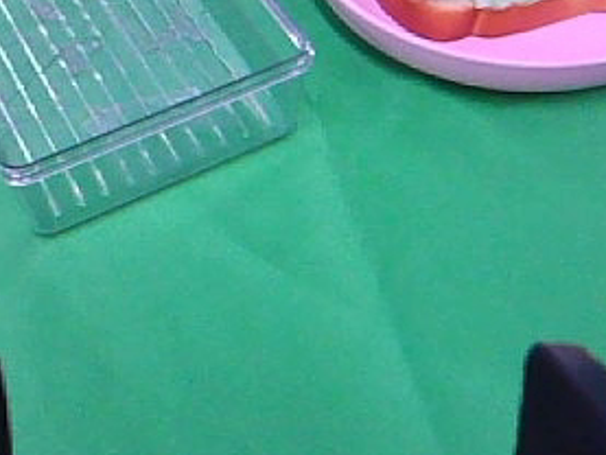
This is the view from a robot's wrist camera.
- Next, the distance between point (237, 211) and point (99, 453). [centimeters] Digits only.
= 11.4
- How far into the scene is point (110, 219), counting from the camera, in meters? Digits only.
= 0.441
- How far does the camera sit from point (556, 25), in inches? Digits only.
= 19.8
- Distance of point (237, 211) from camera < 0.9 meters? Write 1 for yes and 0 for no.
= 1
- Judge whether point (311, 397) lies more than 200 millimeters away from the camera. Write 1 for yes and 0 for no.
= 1
